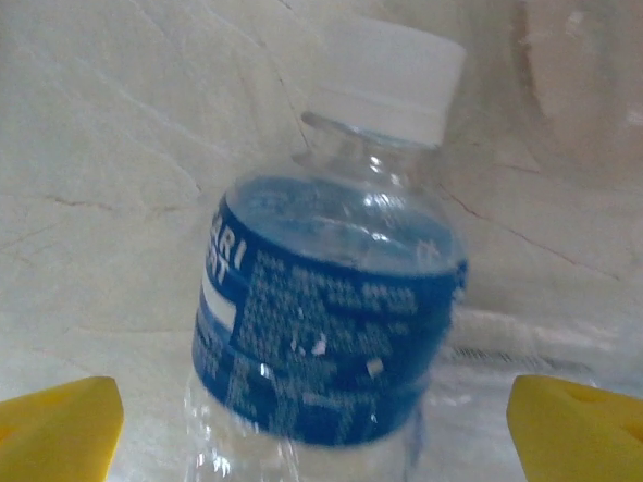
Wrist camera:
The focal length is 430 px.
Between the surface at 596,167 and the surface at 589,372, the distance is 73 mm.
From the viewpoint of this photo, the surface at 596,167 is 126 mm away.
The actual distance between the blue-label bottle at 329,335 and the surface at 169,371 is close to 114 mm.
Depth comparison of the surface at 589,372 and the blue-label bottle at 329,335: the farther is the surface at 589,372.
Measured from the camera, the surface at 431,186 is 133 mm away.
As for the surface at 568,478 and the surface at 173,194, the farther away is the surface at 173,194.
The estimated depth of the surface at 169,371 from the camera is 171 mm.
